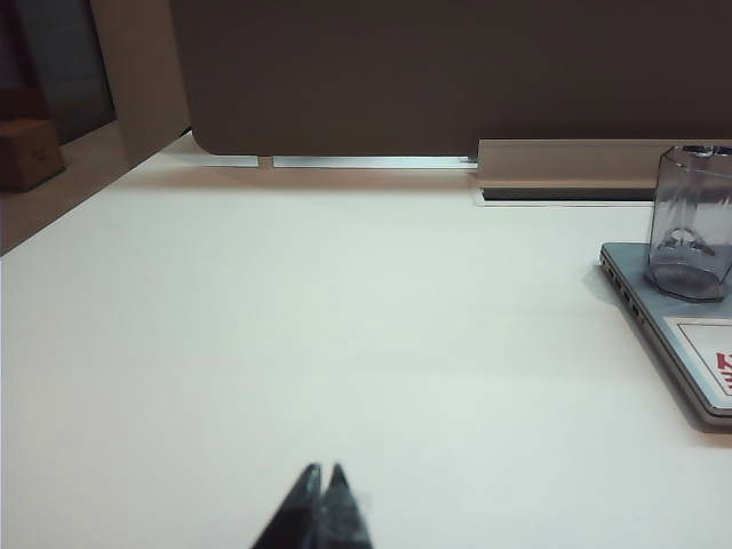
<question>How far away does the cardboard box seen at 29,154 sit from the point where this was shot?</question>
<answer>103.1 inches.</answer>
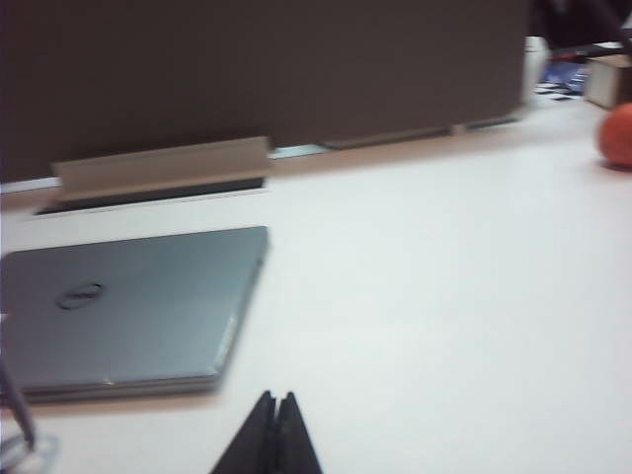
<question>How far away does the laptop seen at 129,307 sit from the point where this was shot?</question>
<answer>15.7 inches.</answer>
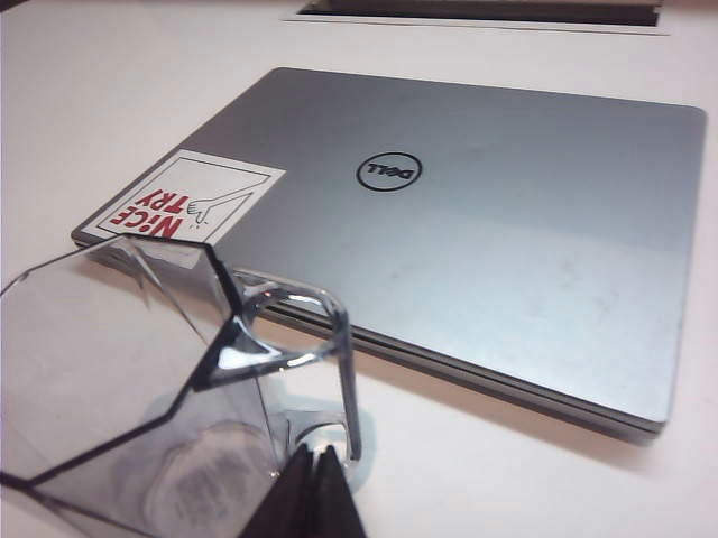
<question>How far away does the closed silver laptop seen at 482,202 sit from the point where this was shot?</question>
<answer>10.9 inches.</answer>
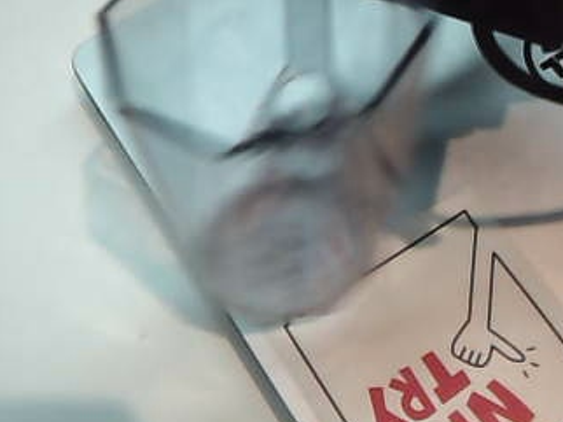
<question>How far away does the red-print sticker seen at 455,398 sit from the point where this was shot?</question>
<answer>10.6 inches.</answer>
